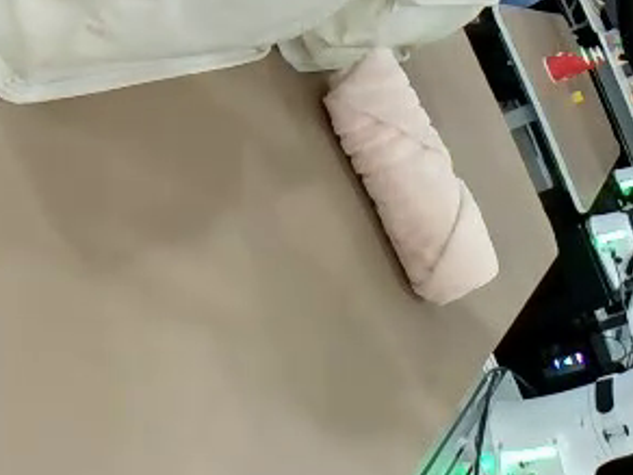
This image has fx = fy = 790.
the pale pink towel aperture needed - 8cm.
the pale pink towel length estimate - 21cm.
